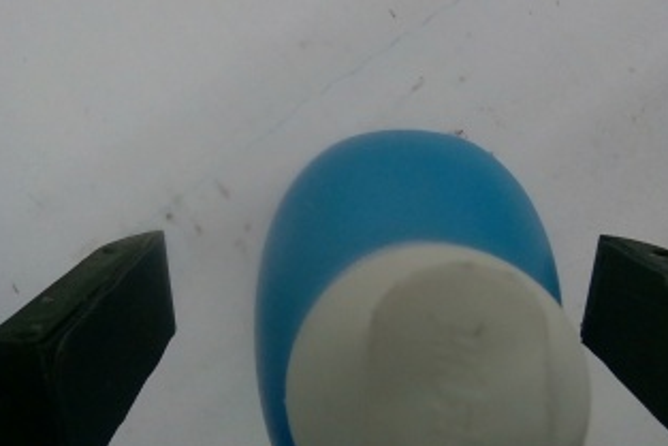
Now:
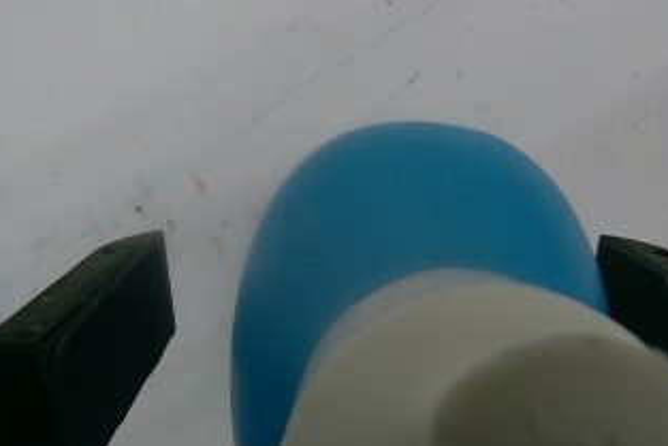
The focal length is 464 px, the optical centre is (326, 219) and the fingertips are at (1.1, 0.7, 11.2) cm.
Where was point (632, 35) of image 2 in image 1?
[628, 32]
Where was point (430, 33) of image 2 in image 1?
[432, 41]
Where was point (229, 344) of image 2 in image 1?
[252, 329]
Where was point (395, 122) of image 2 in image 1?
[392, 128]
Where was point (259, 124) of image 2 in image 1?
[276, 134]
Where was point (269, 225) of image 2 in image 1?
[281, 219]
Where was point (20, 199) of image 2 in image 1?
[63, 211]
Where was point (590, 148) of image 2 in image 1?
[590, 143]
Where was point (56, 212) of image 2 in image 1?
[95, 221]
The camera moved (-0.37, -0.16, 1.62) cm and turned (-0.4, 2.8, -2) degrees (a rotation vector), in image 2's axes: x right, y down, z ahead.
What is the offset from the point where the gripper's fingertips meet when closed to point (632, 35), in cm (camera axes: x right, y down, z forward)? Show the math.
Same point in image 1: (628, 32)
Lens distortion: small
With the camera's turn undone = (628, 32) rotated by (0.4, -2.8, 2) degrees = (604, 44)
Shift in x = 604 - 632 = -28 px
Pixels from centre = 604 - 326 = 278 px
Depth = (focal length · move right - pixels from centre · move ahead) / shift = (464 · (-0.37) - 278 · 1.62) / (-28) = (-171.68 - 450.36) / (-28) = -622.04 / (-28) = 22.2 cm
Right of the camera ≈ 14.8 cm
Down from the camera ≈ -8.9 cm
From the fingertips = (right, down, depth) - fingertips = (14.8, -8.9, 22.2) - (1.1, 0.7, 11.2) = (13.7, -9.6, 11.0) cm
Between the fingers? no
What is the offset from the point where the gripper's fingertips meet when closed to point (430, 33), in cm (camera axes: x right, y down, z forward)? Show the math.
Same point in image 1: (432, 41)
Lens distortion: small
With the camera's turn undone = (432, 41) rotated by (0.4, -2.8, 2) degrees = (415, 43)
Shift in x = 415 - 430 = -15 px
Pixels from centre = 415 - 326 = 89 px
Depth = (focal length · move right - pixels from centre · move ahead) / shift = (464 · (-0.37) - 89 · 1.62) / (-15) = (-171.68 - 144.18) / (-15) = -315.86 / (-15) = 21.1 cm
Right of the camera = (x - centre x) · depth / focal length = (430 - 326) · 21.1 / 464 = 4.7 cm
Down from the camera = (y - centre y) · depth / focal length = (33 - 219) · 21.1 / 464 = -8.5 cm
From the fingertips = (right, down, depth) - fingertips = (4.7, -8.5, 21.1) - (1.1, 0.7, 11.2) = (3.6, -9.2, 9.9) cm
Between the fingers? no
